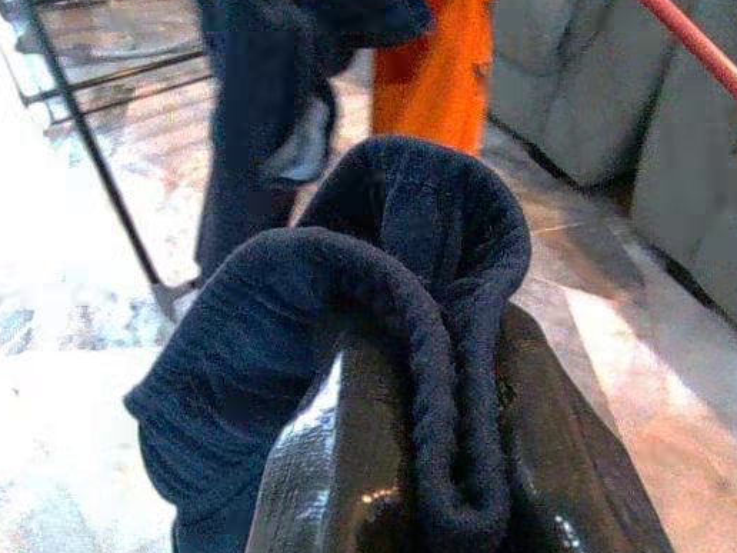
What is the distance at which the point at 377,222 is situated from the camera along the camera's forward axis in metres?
0.098

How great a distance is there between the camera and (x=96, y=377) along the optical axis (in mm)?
883

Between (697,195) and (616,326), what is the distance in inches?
9.98

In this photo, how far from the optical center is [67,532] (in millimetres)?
730

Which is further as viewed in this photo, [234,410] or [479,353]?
[234,410]

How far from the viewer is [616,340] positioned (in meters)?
0.953

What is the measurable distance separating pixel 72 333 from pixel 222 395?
942mm

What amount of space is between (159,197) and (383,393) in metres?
1.180

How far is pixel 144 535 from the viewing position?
73.0 centimetres

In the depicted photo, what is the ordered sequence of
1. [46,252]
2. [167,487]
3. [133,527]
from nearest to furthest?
[167,487]
[133,527]
[46,252]

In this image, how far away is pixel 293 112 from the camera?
311 mm

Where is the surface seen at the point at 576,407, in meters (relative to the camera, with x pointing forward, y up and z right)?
(0.063, -0.015, 0.023)

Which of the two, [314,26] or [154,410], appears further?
[314,26]

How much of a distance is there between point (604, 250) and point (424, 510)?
1137 millimetres

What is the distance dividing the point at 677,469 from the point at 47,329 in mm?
992

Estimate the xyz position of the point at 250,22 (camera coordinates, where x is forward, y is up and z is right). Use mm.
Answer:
(270, 118, -55)

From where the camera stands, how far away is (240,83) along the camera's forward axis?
0.294 meters

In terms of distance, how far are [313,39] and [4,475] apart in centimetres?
77.2

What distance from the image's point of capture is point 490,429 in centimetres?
6.0

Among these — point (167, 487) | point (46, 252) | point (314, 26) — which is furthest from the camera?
point (46, 252)

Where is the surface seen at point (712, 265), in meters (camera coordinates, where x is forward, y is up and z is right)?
(0.940, 0.019, 0.578)

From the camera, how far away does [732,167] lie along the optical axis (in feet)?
2.729

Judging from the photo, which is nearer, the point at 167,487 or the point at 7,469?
the point at 167,487
